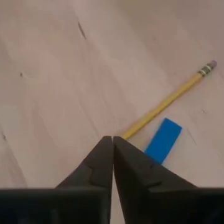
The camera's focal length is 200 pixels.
Q: Check: the yellow pencil located at column 166, row 100 nearer than 0.1 m to camera?
A: no
Q: I'd like the distance from the camera to the small blue block located at column 163, row 140.
A: 0.205 m
Q: Distance of point column 137, row 14 from the lens?
A: 0.229 m
Q: Where along the depth axis is point column 209, row 148, counting from the camera?
A: 0.204 m
Q: Does point column 211, row 82 sit beyond the 0.4 m mark from the camera?
A: no
Q: Estimate how far from the lens point column 172, row 82 is.
A: 0.216 m
